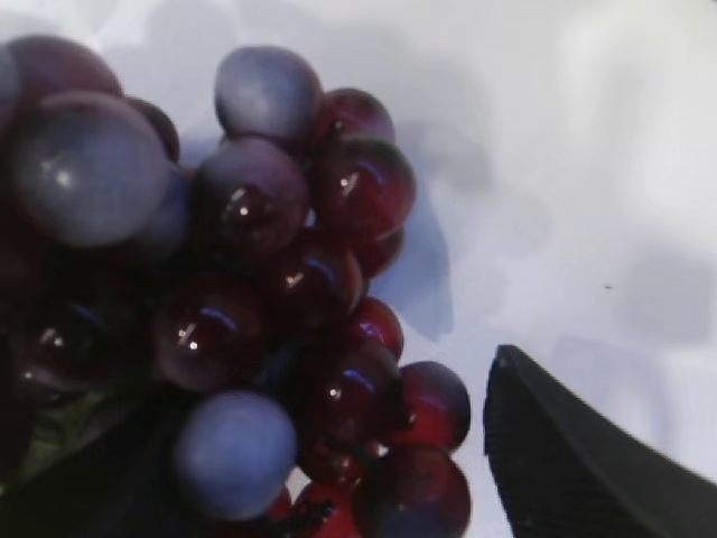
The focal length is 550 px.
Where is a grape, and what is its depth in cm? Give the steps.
Position in the image: (235, 451)
Edge pixels: (182, 432), (286, 477)
Span in the image = √((286 - 182)² + (477 - 432)²) = 113 px
Actual span ≈ 1.6 cm
Depth = focal length × actual span / span in the image = 550 × 1.6 / 113 = 7.8 cm
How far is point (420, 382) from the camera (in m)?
0.111
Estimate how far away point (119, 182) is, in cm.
7.7
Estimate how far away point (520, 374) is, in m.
0.102
